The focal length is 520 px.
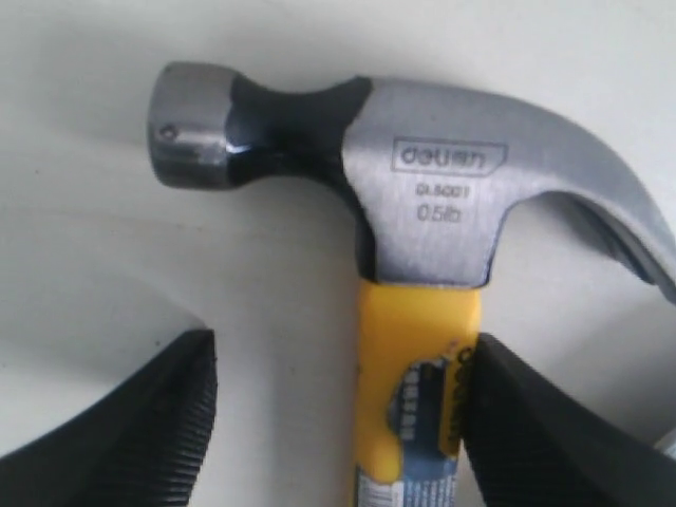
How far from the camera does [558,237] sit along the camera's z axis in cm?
12.2

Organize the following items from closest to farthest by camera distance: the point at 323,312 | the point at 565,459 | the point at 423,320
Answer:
the point at 565,459
the point at 423,320
the point at 323,312

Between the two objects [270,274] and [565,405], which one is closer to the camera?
[565,405]

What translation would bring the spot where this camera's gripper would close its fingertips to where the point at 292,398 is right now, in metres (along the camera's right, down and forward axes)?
(-0.013, 0.010, 0.010)

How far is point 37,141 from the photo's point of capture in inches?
4.29

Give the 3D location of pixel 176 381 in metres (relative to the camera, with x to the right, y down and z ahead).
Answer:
(-0.028, 0.027, 0.093)

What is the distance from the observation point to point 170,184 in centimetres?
9.5

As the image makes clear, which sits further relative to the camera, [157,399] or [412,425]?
[412,425]

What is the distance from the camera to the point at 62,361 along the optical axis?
0.123m

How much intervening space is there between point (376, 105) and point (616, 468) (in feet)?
0.208

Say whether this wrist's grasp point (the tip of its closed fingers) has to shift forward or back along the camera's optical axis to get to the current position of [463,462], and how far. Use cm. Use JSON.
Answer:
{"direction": "forward", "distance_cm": 1.9}

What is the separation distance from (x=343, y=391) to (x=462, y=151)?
0.069 metres

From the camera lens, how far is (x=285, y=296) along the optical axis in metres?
0.122

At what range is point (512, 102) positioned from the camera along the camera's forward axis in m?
0.091

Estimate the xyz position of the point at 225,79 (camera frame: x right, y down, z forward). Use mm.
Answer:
(-19, -26, 90)

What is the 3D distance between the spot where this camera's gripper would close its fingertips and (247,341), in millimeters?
24

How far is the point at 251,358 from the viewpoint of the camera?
12.5cm

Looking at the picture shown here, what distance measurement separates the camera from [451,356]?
10.5 cm

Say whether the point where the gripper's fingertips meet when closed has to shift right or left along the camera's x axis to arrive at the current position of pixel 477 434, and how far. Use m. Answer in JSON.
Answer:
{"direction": "right", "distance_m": 0.027}

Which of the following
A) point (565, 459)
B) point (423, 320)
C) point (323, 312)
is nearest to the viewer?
point (565, 459)

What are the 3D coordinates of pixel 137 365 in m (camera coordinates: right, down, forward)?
(-0.047, 0.032, 0.124)

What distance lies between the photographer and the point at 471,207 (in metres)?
0.093

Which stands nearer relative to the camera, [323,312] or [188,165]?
[188,165]

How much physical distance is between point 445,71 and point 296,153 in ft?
0.133

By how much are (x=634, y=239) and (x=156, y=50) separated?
10.0 centimetres

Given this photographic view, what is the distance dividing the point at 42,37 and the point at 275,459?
0.110 metres

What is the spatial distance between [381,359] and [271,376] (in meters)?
0.035
